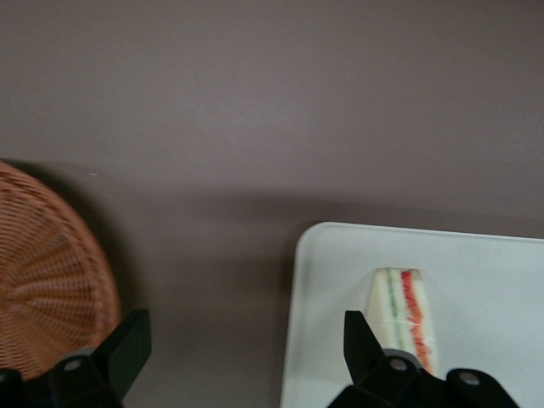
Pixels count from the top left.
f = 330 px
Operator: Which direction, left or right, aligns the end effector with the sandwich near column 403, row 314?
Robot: Right
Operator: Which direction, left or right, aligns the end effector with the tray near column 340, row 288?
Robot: Right
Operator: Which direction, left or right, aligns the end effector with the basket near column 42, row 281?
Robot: Left
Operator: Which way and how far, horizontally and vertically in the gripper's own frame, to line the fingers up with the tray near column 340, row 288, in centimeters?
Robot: 8.7 cm right; 6.9 cm down
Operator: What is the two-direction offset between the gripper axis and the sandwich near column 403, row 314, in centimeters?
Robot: 14.3 cm right; 8.2 cm down
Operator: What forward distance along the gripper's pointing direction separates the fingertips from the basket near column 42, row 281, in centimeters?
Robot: Approximately 17.4 cm
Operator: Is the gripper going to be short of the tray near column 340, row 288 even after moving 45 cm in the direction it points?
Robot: No
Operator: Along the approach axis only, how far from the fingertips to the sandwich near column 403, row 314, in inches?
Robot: Approximately 6.1 in
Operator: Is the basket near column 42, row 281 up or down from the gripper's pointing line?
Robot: Down
